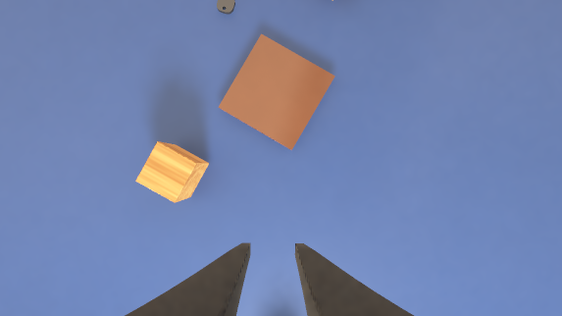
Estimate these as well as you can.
How far away from the viewer does the tile at (277, 91) sit? Tell me briefly.
27.9 centimetres from the camera.
How far away from the viewer does the key at (227, 1) sit? Tell me briefly.
28.7 centimetres from the camera.
How far away from the viewer does pixel (62, 240) sit? Tell me briefly.
28.4 centimetres from the camera.
